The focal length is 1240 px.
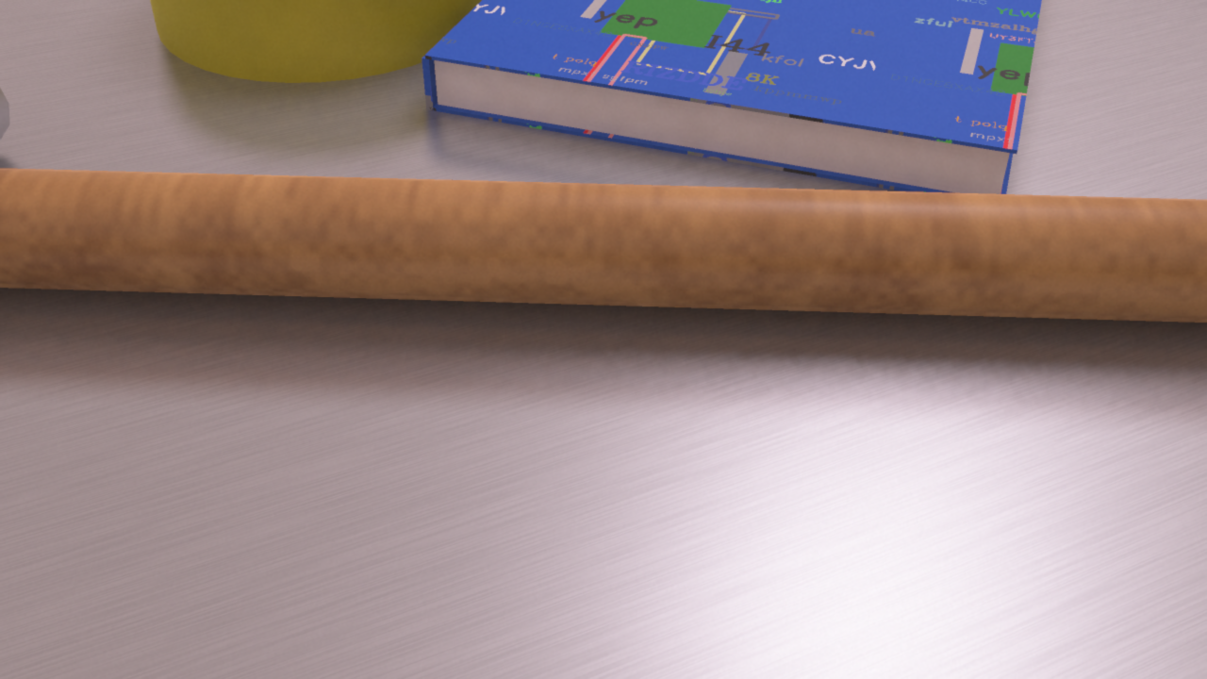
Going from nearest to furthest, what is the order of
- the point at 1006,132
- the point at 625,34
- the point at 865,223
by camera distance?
the point at 865,223 < the point at 1006,132 < the point at 625,34

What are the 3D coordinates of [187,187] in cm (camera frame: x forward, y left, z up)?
(25.0, 8.4, 3.1)

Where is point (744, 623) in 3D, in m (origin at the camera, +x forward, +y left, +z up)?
(0.196, -0.022, -0.045)

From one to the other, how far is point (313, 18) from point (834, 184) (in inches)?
5.68

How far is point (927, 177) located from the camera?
0.30 metres

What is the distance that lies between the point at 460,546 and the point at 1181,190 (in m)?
0.20

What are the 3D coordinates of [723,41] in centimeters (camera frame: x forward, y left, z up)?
(32.7, -3.2, 7.8)

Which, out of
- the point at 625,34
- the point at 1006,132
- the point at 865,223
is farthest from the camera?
the point at 625,34

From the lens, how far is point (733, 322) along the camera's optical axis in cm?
25.7

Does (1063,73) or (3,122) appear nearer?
(3,122)

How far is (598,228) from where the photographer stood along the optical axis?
0.800 feet

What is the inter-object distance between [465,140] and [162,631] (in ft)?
0.52

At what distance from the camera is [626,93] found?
30.9 centimetres

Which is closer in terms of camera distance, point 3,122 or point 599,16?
point 3,122

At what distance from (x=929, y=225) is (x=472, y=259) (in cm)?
9.0

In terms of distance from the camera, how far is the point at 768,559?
8.12 inches

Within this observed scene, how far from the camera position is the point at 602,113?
315mm

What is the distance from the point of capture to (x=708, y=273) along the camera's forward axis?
24.5 cm

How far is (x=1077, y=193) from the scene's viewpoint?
0.30 metres

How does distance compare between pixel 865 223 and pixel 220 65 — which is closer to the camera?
pixel 865 223

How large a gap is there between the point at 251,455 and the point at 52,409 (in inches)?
1.66

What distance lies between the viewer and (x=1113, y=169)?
1.007 ft

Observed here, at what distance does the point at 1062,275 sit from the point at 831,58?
102 mm
